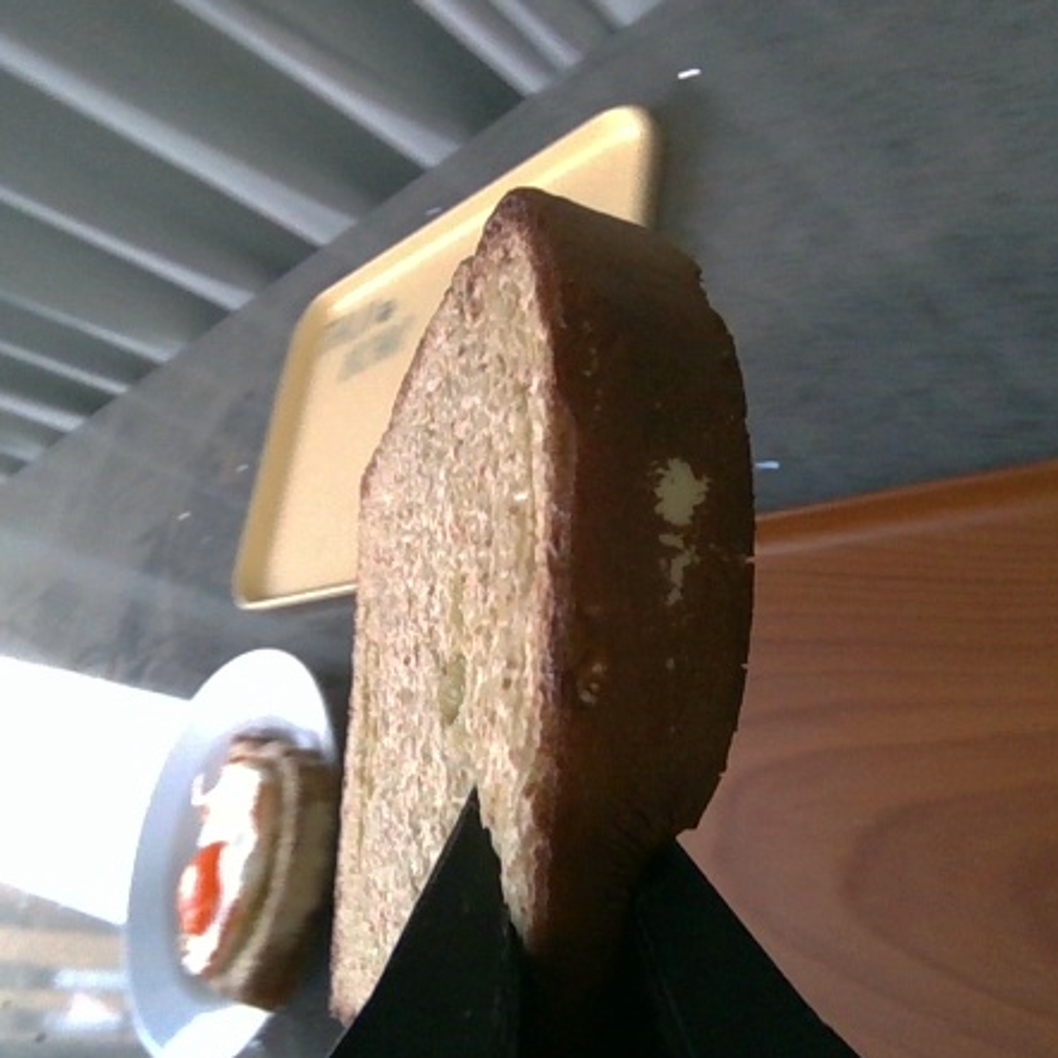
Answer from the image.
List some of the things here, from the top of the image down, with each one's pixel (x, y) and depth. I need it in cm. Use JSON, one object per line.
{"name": "beige plastic tray", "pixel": [349, 352], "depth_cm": 60.4}
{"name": "sandwich", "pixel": [259, 875], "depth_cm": 38.0}

